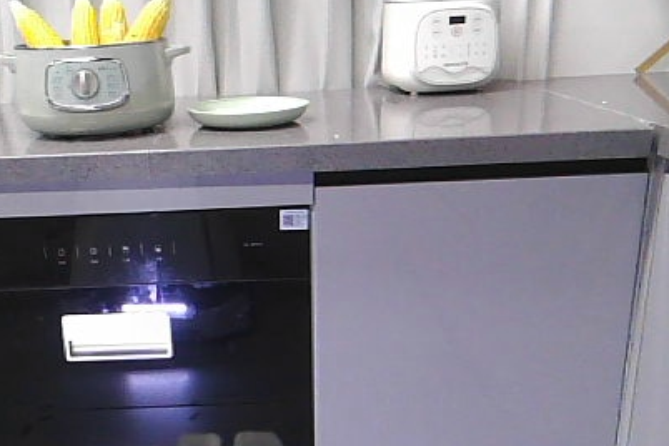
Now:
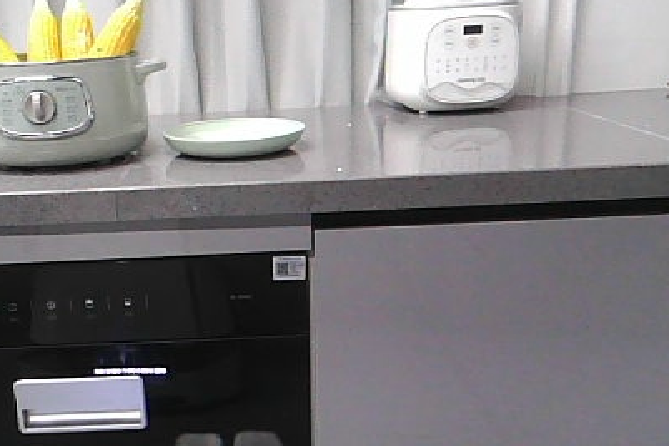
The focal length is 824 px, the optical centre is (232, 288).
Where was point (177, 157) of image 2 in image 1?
[198, 128]
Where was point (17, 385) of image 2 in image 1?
[64, 319]
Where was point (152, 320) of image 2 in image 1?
[178, 264]
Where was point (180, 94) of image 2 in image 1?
[199, 78]
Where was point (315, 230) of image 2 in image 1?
[316, 187]
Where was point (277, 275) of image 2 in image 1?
[283, 226]
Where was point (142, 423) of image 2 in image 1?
[169, 353]
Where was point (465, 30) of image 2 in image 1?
[450, 21]
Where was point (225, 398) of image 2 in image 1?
[239, 332]
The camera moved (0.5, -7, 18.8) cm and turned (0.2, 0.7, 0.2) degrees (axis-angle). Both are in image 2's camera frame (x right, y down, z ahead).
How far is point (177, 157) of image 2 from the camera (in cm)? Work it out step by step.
In image 1: (198, 128)
Lens distortion: small
With the camera's turn undone = (198, 128) rotated by (-0.2, -0.7, -0.2) degrees = (187, 131)
Parallax in y = 131 - 157 = -26 px
Pixels from centre = 131 - 288 = -157 px
Depth = (focal length * move down - pixels from centre * move ahead) / parallax = (824 * (-7) - (-157) * 18.8) / (-26) = (-5768 - (-2951.6)) / (-26) = -2816.4 / (-26) = 108.3 cm
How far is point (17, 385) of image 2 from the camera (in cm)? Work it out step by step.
In image 1: (64, 319)
Lens distortion: small
With the camera's turn undone = (64, 319) rotated by (-0.2, -0.7, -0.2) degrees = (54, 323)
Parallax in y = 323 - 385 = -62 px
Pixels from centre = 323 - 288 = 35 px
Depth = (focal length * move down - pixels from centre * move ahead) / parallax = (824 * (-7) - 35 * 18.8) / (-62) = (-5768 - 658) / (-62) = -6426 / (-62) = 103.6 cm
